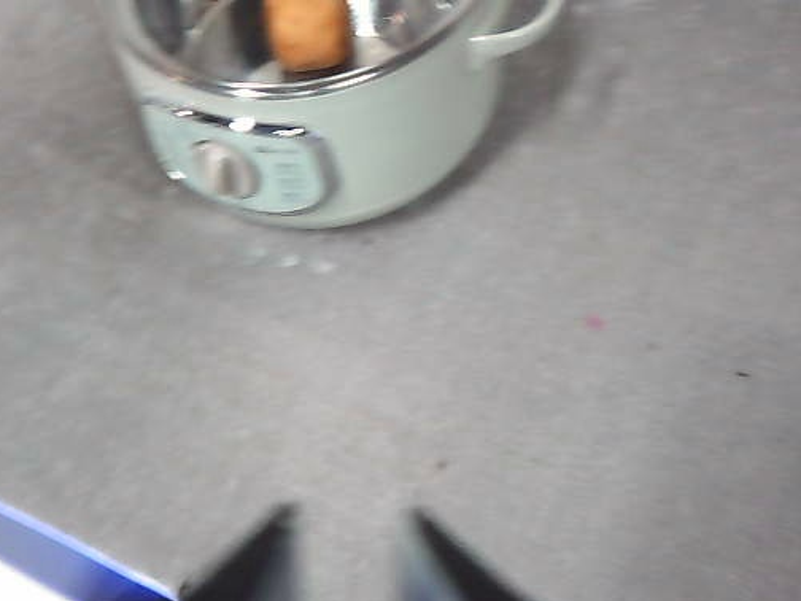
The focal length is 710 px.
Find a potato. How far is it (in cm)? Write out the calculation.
Position in the image: (305, 29)
Edges: (267, 38), (352, 38)
Apparent span = 352 − 267 = 85 px
Real span ≈ 5.3 cm
Distance = focal length × real span / apparent span = 710 × 5.3 / 85 = 44.3 cm
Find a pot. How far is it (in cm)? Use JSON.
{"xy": [315, 134], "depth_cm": 38.8}
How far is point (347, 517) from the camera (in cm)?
41.6
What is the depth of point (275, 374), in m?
0.46
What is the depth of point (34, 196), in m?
0.53
